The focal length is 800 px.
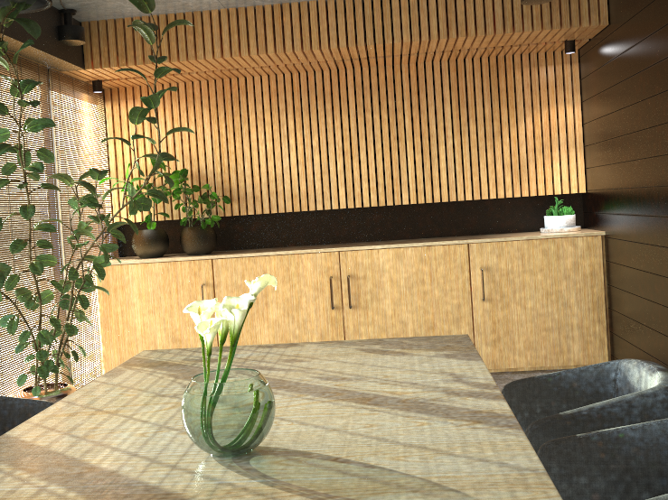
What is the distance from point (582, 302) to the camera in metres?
7.53

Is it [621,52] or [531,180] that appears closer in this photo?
[621,52]

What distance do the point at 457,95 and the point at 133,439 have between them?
20.7ft

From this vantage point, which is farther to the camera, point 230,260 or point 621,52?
point 230,260

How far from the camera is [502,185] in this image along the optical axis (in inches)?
319

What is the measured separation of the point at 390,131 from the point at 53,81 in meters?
3.35

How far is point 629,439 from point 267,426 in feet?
3.95

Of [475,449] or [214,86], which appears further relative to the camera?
[214,86]

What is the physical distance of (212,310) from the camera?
8.25ft

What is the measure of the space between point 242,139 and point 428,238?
2225mm

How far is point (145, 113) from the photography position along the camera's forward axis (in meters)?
5.71

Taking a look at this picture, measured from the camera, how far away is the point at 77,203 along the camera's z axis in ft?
22.5

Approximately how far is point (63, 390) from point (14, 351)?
52 cm

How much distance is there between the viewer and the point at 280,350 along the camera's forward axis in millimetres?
4246

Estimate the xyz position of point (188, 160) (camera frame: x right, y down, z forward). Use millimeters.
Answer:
(-1522, -941, 8326)

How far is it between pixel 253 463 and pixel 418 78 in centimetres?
649

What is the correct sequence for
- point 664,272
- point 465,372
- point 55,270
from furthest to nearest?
point 55,270 → point 664,272 → point 465,372

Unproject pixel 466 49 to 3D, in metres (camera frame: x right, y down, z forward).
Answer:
(1.26, -1.91, 7.62)

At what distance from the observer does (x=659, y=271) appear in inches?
237

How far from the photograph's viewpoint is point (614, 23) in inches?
264

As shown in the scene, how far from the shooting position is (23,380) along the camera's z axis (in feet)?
19.3

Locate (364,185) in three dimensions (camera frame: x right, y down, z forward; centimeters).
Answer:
(31, -66, 821)

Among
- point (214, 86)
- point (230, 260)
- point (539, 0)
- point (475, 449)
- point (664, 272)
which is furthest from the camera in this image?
point (214, 86)
